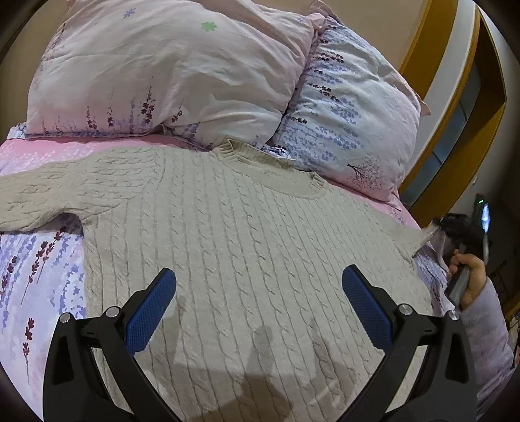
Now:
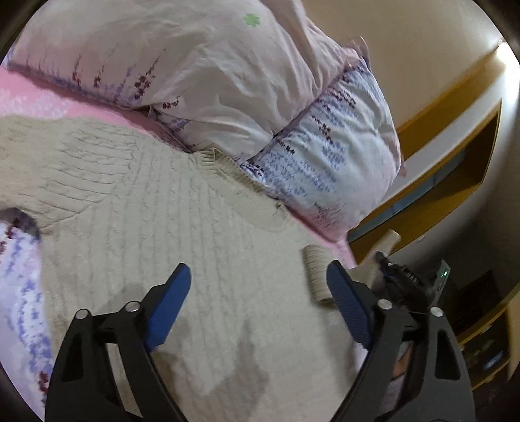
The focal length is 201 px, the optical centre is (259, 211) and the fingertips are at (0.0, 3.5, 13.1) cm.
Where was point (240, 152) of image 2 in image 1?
[254, 136]
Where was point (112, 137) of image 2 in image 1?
[135, 155]
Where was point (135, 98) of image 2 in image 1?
[146, 122]
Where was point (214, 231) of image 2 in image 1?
[244, 203]
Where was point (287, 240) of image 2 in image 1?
[328, 204]
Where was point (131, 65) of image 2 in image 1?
[131, 98]
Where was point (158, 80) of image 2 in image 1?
[158, 101]
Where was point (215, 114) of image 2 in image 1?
[216, 110]
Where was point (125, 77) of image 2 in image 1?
[131, 109]
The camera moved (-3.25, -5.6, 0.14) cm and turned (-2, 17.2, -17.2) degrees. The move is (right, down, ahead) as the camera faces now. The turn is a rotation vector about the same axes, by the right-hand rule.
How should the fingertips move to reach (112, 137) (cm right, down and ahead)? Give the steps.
Match in image 1: (135, 155)
Lens distortion: too large to triangulate
Estimated depth ≈ 16.8 cm
Right of the camera ≈ -16.4 cm
Down from the camera ≈ -8.2 cm
From the fingertips = (right, down, depth) − fingertips = (-16.4, -8.2, 16.8) − (0.0, 3.5, 13.1) = (-16.4, -11.7, 3.7) cm
Would closing now pinch that exact spot? no
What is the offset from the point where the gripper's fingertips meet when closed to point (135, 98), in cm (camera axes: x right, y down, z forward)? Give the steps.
Match in image 1: (146, 122)
Lens distortion: significant, but it mostly cancels in the depth
Without the rotation = (146, 122) rotated by (2, -17.2, 17.2) degrees = (90, 43)
Parallax in y = 43 − 98 = -55 px
Pixels from centre = 43 − 211 = -168 px
Depth = (focal length × move down − pixels from centre × move ahead) / parallax = (201 × (-5.6) − (-168) × 0.14) / (-55) = (-1125.6 − (-23.52)) / (-55) = -1102.08 / (-55) = 20.0 cm
Right of the camera ≈ -16.7 cm
Down from the camera ≈ -15.2 cm
From the fingertips = (right, down, depth) − fingertips = (-16.7, -15.2, 20.0) − (0.0, 3.5, 13.1) = (-16.7, -18.7, 6.9) cm
Would closing now pinch that exact spot? no
